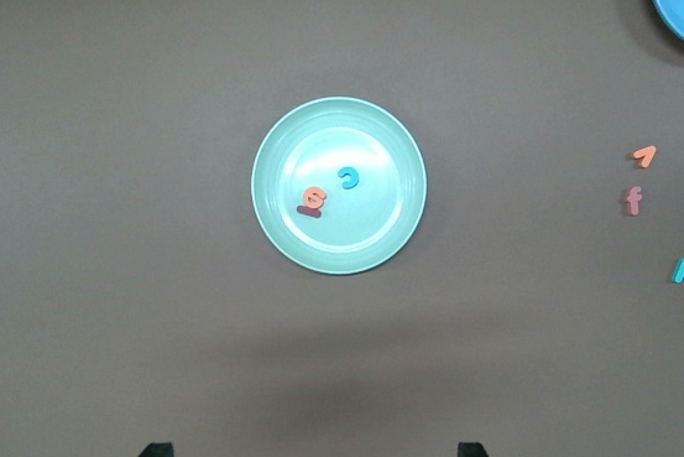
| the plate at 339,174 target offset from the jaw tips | right: 0.000 m / up: 0.140 m / forward: 0.406 m |
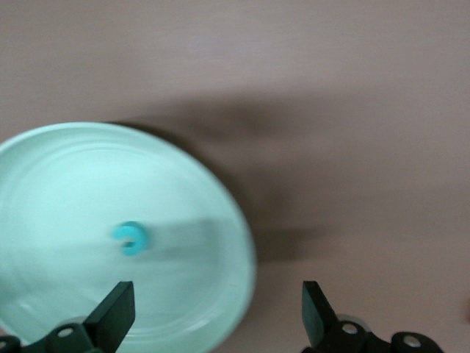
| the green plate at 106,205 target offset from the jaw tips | left: 0.082 m / up: 0.041 m / forward: 0.040 m |
